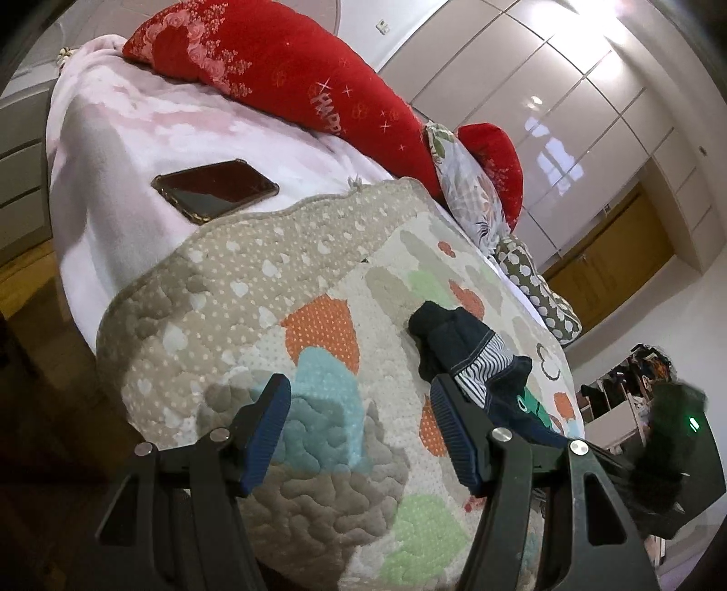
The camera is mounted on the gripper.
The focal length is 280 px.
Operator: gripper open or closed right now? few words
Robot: It's open.
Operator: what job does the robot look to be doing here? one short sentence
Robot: It looks like it's tidying up clothing left on a bed.
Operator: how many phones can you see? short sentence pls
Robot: There is one phone in view.
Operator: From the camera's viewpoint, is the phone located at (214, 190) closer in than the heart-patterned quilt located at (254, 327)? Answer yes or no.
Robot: no
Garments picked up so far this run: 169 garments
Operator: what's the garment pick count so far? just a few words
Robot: 169 garments
